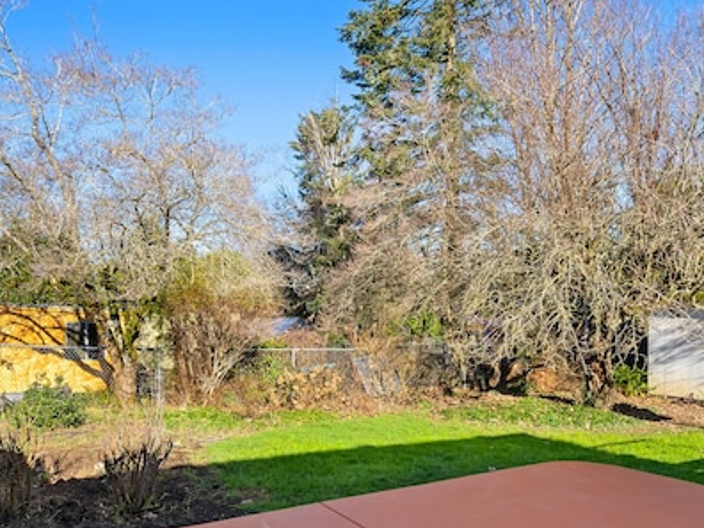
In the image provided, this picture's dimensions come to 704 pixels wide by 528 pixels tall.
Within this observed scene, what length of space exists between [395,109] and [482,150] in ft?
15.6

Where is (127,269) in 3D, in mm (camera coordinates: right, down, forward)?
(-3874, 113, 9827)

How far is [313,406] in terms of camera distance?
966cm

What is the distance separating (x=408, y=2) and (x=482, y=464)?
14551mm

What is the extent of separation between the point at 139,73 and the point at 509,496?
1002cm

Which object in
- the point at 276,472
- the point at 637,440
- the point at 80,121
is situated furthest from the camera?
the point at 80,121

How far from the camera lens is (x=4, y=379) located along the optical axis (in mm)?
11006

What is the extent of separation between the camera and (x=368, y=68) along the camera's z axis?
17.9 meters

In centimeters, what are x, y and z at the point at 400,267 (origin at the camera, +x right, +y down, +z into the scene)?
(97, 11, 1176)

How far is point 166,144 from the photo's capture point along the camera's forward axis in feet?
33.7

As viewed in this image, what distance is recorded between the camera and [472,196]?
10553 mm

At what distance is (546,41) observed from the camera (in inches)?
374

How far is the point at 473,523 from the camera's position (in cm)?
249

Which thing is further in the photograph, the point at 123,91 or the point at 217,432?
the point at 123,91

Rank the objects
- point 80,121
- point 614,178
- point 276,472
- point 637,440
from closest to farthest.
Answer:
point 276,472 < point 637,440 < point 614,178 < point 80,121

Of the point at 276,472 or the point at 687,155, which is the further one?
the point at 687,155

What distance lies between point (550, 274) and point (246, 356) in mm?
5525

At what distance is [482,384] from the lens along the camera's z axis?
39.7ft

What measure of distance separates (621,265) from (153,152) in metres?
7.77

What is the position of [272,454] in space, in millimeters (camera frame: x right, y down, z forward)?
(-913, 2196, 6445)

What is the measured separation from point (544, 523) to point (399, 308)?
344 inches

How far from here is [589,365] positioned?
387 inches

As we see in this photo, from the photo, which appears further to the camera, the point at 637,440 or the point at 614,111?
the point at 614,111
